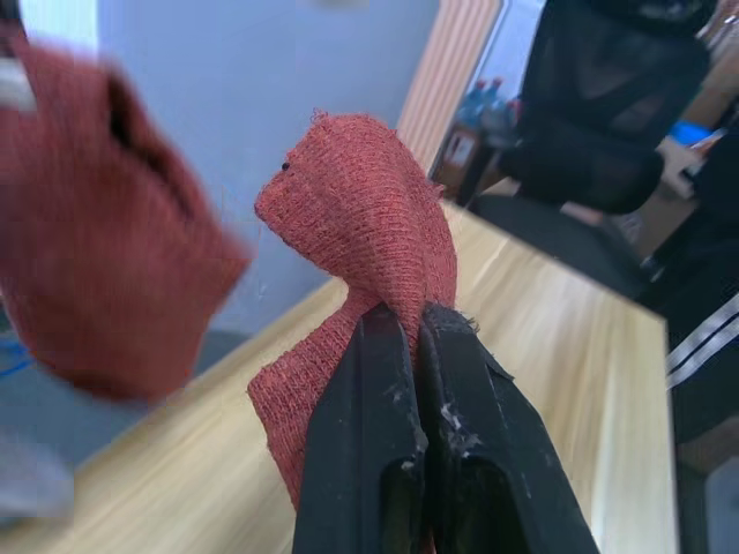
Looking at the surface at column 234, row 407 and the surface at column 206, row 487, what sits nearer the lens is the surface at column 206, row 487.
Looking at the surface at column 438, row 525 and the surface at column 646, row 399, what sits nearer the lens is the surface at column 438, row 525.
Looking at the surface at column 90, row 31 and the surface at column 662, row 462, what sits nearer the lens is the surface at column 662, row 462.
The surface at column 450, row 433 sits 6.1 centimeters from the camera.
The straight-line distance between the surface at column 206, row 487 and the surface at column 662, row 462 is 31.4 centimeters.
